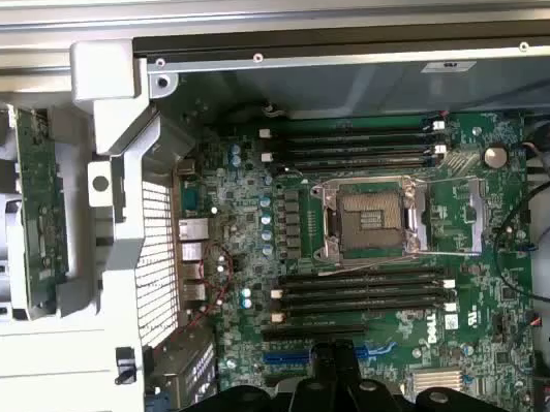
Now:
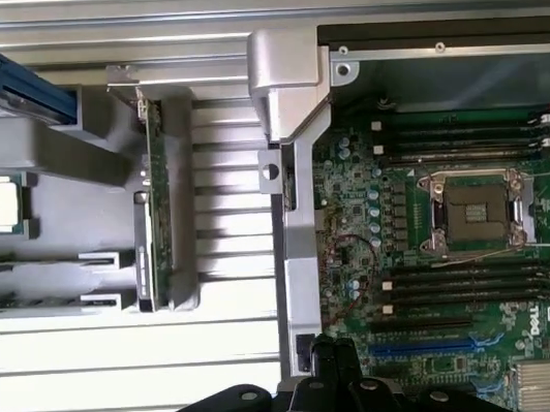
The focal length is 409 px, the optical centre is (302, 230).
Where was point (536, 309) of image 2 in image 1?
[433, 317]
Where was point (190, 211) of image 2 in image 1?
[89, 218]
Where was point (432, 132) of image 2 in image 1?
[326, 139]
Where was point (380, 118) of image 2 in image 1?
[270, 125]
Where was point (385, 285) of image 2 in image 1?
[274, 293]
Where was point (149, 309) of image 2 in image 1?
[24, 318]
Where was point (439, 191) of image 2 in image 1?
[332, 199]
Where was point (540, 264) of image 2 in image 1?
[435, 272]
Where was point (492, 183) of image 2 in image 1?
[388, 190]
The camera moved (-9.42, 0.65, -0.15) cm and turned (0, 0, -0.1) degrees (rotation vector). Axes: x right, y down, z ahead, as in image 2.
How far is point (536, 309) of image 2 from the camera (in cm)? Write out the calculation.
In image 1: (433, 317)
Lens distortion: small
Corrected for the turn = (433, 317) rotated by (0, 0, 0.1) degrees = (433, 317)
Parallax in x = 433 − 536 = -103 px
Pixels from centre = 433 − 302 = 131 px
Depth = (focal length × move right − pixels from centre × move ahead) / parallax = (409 × (-9.42) − 131 × (-0.15)) / (-103) = (-3852.78 − (-19.65)) / (-103) = -3833.13 / (-103) = 37.2 cm
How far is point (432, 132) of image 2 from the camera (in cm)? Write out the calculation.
In image 1: (326, 139)
Lens distortion: small
Corrected for the turn = (326, 139) rotated by (0, 0, 0.1) degrees = (326, 139)
Parallax in x = 326 − 432 = -106 px
Pixels from centre = 326 − 302 = 24 px
Depth = (focal length × move right − pixels from centre × move ahead) / parallax = (409 × (-9.42) − 24 × (-0.15)) / (-106) = (-3852.78 − (-3.6)) / (-106) = -3849.18 / (-106) = 36.3 cm
